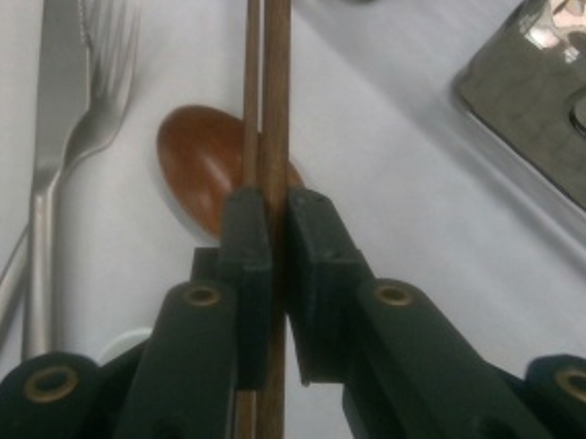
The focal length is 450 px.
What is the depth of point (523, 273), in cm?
17.0
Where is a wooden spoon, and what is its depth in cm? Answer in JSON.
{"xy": [201, 132], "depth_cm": 16.2}
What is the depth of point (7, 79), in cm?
18.8
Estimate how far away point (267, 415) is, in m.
0.084
